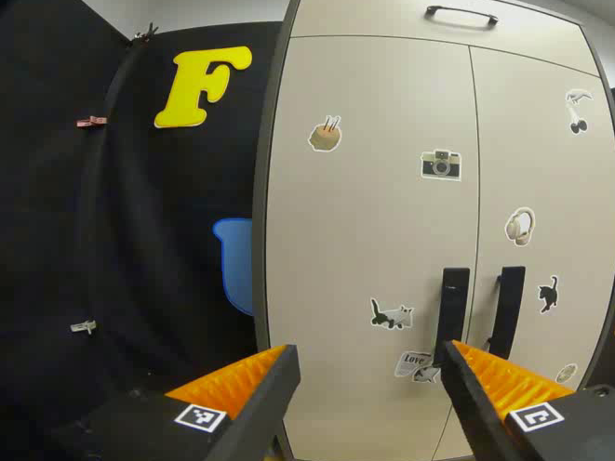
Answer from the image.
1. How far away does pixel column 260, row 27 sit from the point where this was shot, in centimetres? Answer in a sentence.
The distance between the lens and pixel column 260, row 27 is 76.5 cm.
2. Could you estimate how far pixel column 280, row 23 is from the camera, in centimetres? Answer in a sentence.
The camera is separated from pixel column 280, row 23 by 76.1 cm.
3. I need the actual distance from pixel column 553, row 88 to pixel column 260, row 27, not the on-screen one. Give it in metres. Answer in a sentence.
The distance from pixel column 553, row 88 to pixel column 260, row 27 is 0.893 m.
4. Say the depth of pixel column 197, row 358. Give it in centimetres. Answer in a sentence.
Seen from the camera, pixel column 197, row 358 lies at a depth of 83.7 cm.
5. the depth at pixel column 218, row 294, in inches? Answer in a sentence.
Relative to the camera, pixel column 218, row 294 sits at a depth of 31.9 in.
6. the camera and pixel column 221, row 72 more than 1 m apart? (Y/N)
N
